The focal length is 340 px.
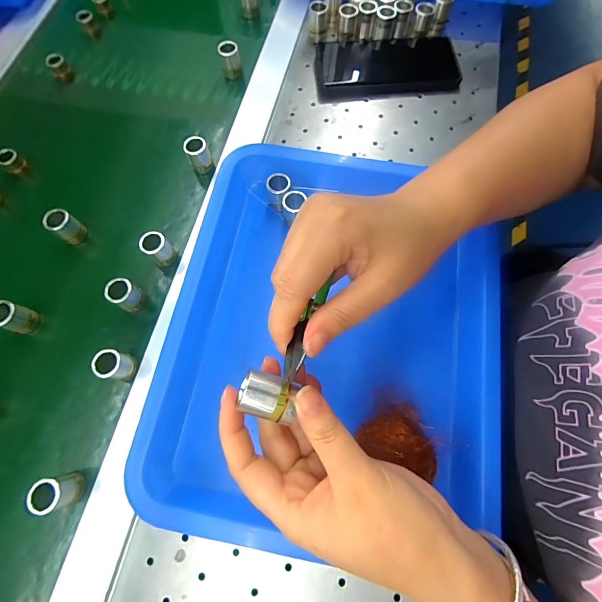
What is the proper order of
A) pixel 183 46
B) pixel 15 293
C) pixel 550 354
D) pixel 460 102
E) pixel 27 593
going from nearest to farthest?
1. pixel 550 354
2. pixel 27 593
3. pixel 15 293
4. pixel 460 102
5. pixel 183 46

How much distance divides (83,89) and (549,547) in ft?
2.00

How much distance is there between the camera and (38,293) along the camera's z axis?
1.117 ft

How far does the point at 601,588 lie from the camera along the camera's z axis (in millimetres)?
166

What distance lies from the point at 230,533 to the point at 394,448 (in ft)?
0.41

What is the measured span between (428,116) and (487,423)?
1.063ft

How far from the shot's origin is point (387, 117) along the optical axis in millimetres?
376

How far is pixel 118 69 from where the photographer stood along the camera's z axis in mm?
421

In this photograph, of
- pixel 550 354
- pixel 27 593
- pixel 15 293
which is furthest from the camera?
pixel 15 293

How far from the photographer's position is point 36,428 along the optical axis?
0.931 feet

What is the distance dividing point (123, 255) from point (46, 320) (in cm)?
9.6

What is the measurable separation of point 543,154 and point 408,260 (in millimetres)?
148

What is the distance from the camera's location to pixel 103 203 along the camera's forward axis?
356mm

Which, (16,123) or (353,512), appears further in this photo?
(16,123)

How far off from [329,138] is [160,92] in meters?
0.21

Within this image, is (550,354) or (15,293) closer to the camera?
(550,354)

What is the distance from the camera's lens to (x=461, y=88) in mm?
389

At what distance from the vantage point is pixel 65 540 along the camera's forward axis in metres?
0.25

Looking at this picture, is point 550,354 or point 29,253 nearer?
point 550,354

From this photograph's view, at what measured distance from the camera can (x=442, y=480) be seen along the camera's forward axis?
9.22 inches

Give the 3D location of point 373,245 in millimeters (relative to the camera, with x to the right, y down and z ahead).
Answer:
(37, -28, 171)

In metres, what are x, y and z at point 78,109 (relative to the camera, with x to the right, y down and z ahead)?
(-0.264, -0.227, 0.398)

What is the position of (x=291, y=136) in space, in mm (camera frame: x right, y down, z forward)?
(-11, -181, 370)
